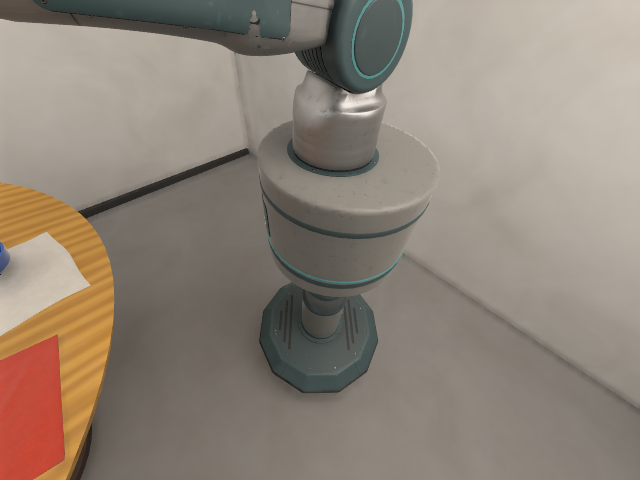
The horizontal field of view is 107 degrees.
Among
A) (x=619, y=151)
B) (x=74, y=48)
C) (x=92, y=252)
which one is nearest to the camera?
(x=92, y=252)

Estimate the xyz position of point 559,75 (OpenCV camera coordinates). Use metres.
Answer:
(0.748, -0.514, 0.747)

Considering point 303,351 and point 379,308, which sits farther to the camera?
point 379,308

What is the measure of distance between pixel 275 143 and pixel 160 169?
1.788 meters

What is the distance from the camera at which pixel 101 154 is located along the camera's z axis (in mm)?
1502

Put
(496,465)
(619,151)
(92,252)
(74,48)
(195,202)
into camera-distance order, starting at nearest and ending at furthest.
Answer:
1. (92,252)
2. (619,151)
3. (496,465)
4. (74,48)
5. (195,202)

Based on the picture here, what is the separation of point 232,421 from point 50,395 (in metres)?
0.741

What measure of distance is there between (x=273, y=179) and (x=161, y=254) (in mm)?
1415

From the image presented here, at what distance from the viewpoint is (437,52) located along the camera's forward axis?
926 mm

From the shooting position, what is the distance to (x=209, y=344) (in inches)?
45.00

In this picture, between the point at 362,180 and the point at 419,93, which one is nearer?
the point at 362,180

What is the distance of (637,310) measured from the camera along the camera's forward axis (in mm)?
913

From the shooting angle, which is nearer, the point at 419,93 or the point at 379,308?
the point at 419,93

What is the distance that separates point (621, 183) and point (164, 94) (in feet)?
7.476

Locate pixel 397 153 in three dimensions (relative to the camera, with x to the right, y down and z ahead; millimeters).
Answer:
(149, -166, 459)

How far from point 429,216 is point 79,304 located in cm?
140.4

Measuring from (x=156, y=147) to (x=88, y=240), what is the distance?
1398 mm

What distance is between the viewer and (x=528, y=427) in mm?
1017

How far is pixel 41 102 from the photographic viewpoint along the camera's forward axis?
3.982 ft

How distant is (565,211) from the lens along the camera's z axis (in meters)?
0.908

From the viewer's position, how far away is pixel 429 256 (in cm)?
146.6

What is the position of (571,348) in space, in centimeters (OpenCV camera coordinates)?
(121.9, 52.6, 116.0)

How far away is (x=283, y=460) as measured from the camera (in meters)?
0.896
